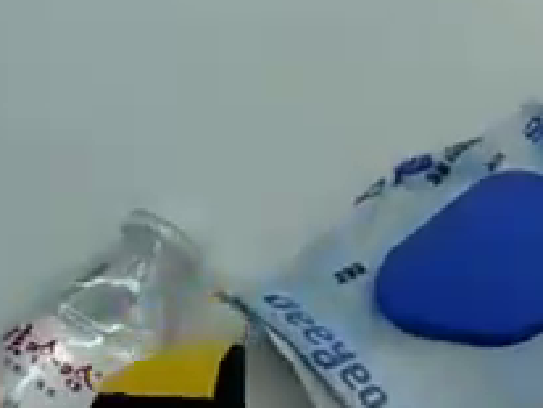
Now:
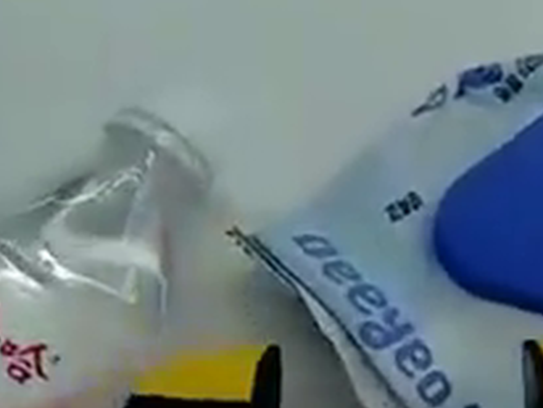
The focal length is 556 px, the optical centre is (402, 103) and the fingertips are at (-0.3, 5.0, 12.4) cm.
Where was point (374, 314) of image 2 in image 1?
[323, 345]
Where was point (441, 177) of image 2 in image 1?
[380, 249]
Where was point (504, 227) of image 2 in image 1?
[434, 280]
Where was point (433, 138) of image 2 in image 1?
[374, 220]
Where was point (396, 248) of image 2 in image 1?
[345, 302]
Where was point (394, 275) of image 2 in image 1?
[341, 319]
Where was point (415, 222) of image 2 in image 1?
[359, 284]
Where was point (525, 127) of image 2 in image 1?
[450, 203]
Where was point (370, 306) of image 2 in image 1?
[320, 339]
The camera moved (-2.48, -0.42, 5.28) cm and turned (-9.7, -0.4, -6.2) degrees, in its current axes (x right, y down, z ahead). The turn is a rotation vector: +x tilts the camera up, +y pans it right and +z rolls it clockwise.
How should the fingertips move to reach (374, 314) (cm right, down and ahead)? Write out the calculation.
Same point in image 1: (323, 345)
Lens distortion: too large to triangulate
Estimated depth ≈ 13.0 cm
Right of the camera ≈ -0.7 cm
Down from the camera ≈ 5.2 cm
Offset = (right, down, depth) − fingertips = (-0.7, 5.2, 13.0) − (-0.3, 5.0, 12.4) = (-0.4, 0.2, 0.6) cm
Between the fingers? maybe
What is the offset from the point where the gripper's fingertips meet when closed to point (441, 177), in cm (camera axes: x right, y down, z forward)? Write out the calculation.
Same point in image 1: (380, 249)
Lens distortion: small
With the camera's turn undone = (380, 249) rotated by (9.7, 0.4, 6.2) degrees = (374, 149)
Disparity in x = 374 − 441 = -67 px
Pixels from centre = 374 − 402 = -28 px
Depth = (focal length × move right − pixels from centre × move ahead) / disparity = (556 × (-2.48) − (-28) × 5.28) / (-67) = (-1378.88 − (-147.84)) / (-67) = -1231.04 / (-67) = 18.4 cm
Right of the camera = (x − centre x) × depth / focal length = (441 − 402) × 18.4 / 556 = 1.3 cm
Down from the camera = (y − centre y) × depth / focal length = (177 − 103) × 18.4 / 556 = 2.4 cm
Offset = (right, down, depth) − fingertips = (1.3, 2.4, 18.4) − (-0.3, 5.0, 12.4) = (1.6, -2.6, 6.0) cm
Between the fingers? no
